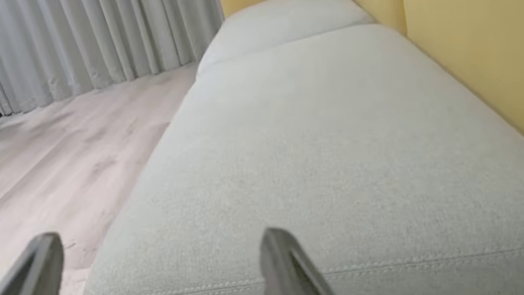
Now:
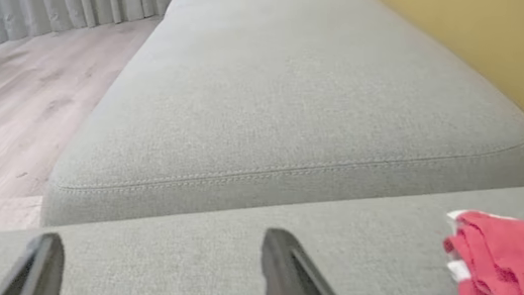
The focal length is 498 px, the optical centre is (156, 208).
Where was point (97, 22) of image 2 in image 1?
[135, 75]
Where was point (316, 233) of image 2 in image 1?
out of view
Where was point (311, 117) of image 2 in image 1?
[341, 212]
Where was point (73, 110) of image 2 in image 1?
[116, 171]
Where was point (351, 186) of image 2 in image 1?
[390, 289]
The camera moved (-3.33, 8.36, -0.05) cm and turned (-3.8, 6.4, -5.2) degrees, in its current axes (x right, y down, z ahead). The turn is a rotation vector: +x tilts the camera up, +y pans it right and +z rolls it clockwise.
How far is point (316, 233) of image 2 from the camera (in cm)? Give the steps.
Match in image 1: out of view, so can't triangulate
Depth ≈ 32.9 cm
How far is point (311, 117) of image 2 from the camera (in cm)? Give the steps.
Match in image 1: (341, 212)
Lens distortion: small
With the camera's turn undone = (341, 212) rotated by (3.8, -6.4, 5.2) degrees = (281, 193)
Parallax in y = 193 - 117 = 76 px
Pixels from centre = 193 - 208 = -15 px
Depth = (focal length · move down - pixels from centre · move ahead) / parallax = (498 · 8.36 - (-15) · (-0.05)) / 76 = (4163.28 - 0.75) / 76 = 4162.53 / 76 = 54.8 cm
